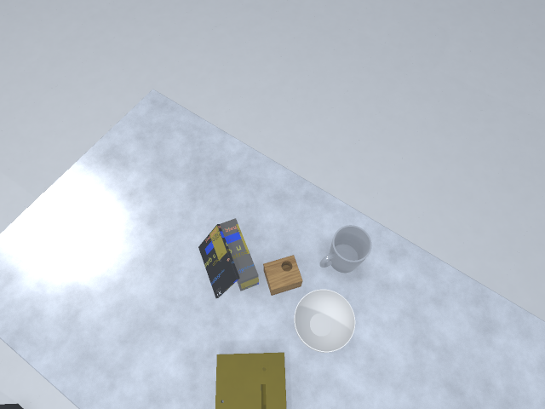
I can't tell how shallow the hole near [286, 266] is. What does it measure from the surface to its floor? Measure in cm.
3.0

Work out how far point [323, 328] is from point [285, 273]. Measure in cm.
14.2

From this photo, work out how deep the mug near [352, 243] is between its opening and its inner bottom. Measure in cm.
9.4

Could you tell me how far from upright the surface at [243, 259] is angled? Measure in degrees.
90

